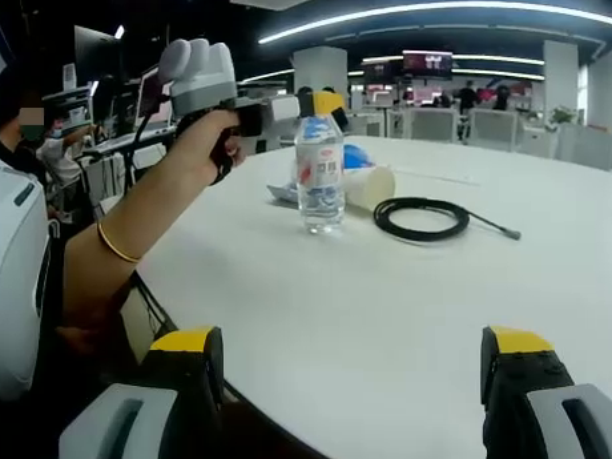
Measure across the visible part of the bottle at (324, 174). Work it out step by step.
True span: about 5.5 cm
Edges: (297, 174), (342, 174)
Span in pixels = 342 - 297 = 45 px
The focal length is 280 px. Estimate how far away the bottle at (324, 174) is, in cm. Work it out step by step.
Distance from the camera = focal length * true span / span in pixels = 280 * 5.5 / 45 = 34.2 cm
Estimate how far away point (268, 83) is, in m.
5.14
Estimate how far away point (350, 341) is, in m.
0.19
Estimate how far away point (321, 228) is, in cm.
36.2
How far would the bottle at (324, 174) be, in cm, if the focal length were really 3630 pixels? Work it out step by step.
Distance from the camera = focal length * true span / span in pixels = 3630 * 5.5 / 45 = 443.7 cm
